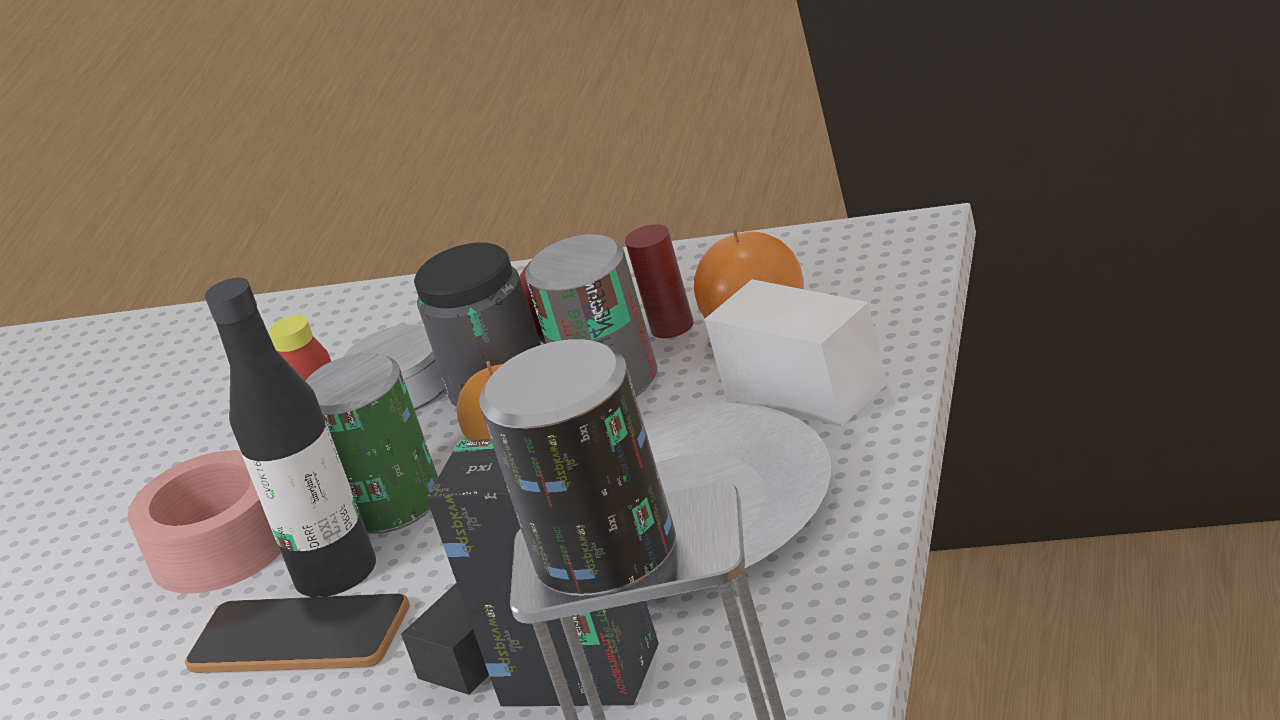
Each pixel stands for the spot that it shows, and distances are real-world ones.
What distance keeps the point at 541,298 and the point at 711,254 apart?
137 mm

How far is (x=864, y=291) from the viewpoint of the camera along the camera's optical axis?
188.6 centimetres

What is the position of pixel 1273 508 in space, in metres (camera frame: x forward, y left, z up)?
(2.832, -0.718, -0.168)

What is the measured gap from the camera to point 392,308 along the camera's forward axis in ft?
6.741

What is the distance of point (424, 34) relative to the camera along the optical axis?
4751 mm

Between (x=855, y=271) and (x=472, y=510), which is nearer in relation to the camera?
(x=472, y=510)

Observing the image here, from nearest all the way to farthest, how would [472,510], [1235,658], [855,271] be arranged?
[472,510] < [855,271] < [1235,658]

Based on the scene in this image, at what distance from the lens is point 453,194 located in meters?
4.119

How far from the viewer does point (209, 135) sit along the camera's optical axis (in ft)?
15.066

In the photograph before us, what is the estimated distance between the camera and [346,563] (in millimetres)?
1708

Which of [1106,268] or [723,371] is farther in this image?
[1106,268]

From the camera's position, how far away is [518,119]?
4309 mm

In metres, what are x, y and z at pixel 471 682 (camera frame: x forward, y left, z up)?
(1.579, 0.107, -0.204)

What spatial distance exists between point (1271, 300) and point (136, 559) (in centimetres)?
137.5

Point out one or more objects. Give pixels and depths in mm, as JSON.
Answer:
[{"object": "bottle", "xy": [289, 453], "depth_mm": 1657}, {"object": "can", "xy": [376, 438], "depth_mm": 1725}]

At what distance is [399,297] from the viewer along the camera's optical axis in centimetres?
206.8

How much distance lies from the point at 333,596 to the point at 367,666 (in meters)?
0.084

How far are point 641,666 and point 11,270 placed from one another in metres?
2.981
